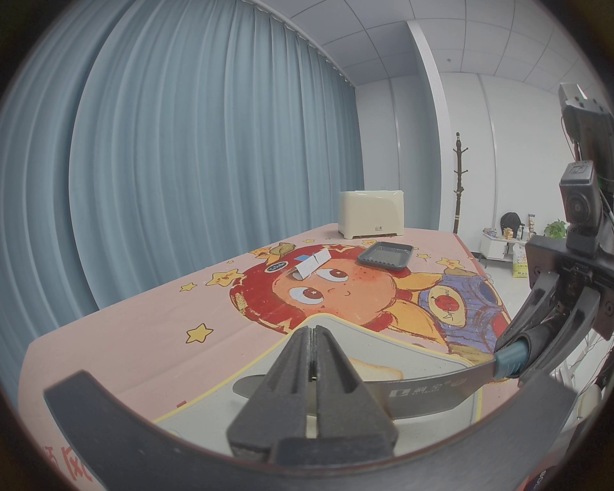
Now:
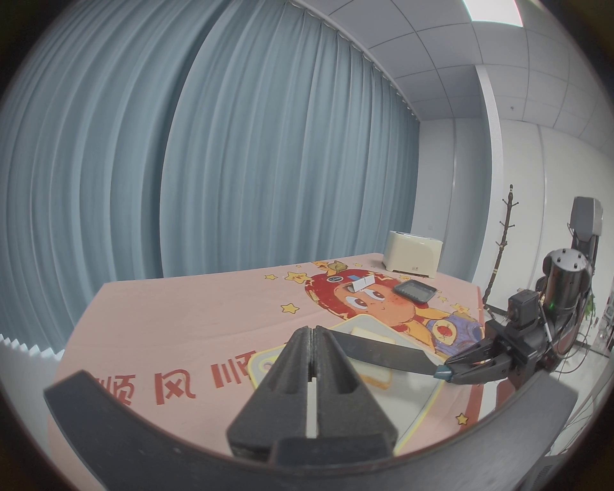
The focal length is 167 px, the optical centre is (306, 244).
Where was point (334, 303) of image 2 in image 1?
[270, 306]
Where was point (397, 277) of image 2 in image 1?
[360, 243]
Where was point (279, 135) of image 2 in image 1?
[194, 117]
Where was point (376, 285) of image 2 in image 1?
[333, 261]
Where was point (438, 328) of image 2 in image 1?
[437, 301]
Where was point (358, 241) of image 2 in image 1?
[312, 218]
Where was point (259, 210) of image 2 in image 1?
[187, 208]
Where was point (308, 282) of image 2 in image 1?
[237, 281]
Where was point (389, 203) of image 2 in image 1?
[336, 172]
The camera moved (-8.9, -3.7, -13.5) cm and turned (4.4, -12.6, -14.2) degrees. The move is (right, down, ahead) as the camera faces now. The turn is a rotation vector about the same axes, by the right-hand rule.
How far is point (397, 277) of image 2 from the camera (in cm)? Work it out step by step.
In image 1: (360, 243)
Lens distortion: too large to triangulate
Depth ≈ 58.1 cm
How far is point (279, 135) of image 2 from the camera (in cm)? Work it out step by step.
In image 1: (194, 117)
Lens distortion: too large to triangulate
Depth ≈ 91.7 cm
